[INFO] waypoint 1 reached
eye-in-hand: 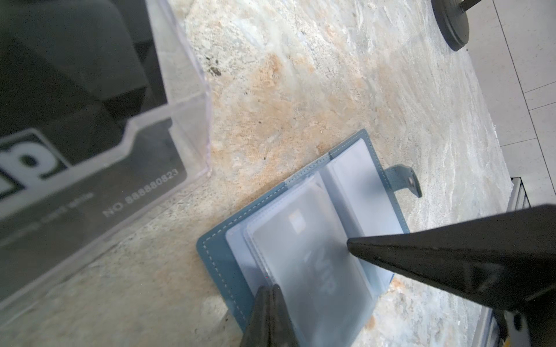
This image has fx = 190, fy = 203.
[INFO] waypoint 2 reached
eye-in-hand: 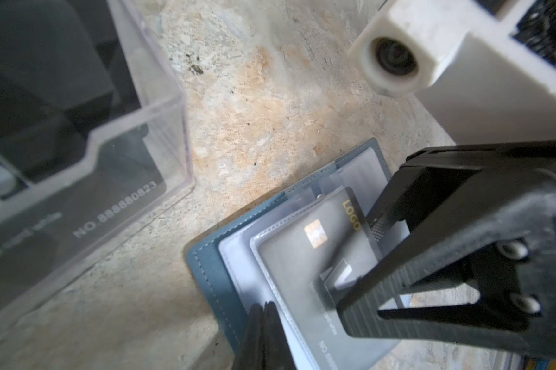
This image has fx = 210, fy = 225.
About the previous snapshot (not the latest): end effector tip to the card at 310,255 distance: 3.2 cm.
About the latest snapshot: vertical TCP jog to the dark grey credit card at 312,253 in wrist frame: 1.9 cm up.
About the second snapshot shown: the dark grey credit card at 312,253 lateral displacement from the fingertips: 2.5 cm right.
